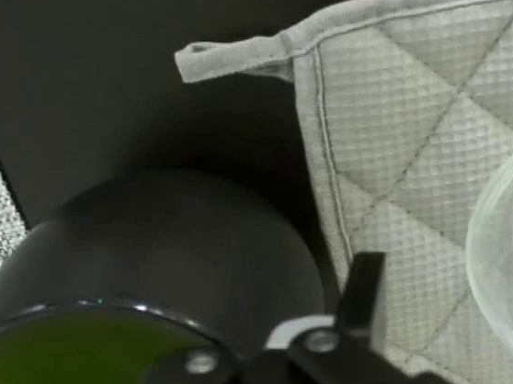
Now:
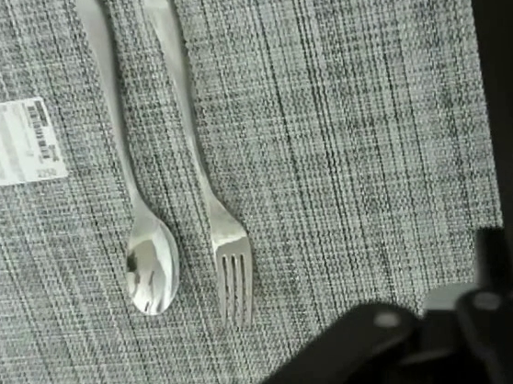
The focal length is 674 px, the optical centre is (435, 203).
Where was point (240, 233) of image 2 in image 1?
out of view
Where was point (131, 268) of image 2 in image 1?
out of view
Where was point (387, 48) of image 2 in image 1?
out of view
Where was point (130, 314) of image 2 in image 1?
out of view
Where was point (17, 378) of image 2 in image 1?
out of view
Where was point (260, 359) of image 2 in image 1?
out of view
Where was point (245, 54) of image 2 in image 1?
out of view
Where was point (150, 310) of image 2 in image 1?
out of view
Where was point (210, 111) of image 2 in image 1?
out of view
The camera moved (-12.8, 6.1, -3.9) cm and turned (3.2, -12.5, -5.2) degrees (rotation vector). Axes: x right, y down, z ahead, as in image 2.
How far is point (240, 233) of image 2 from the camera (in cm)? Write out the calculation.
Same point in image 1: out of view, so can't triangulate
Depth ≈ 37.5 cm
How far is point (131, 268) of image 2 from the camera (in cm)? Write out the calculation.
Same point in image 1: out of view, so can't triangulate
Depth ≈ 37.1 cm
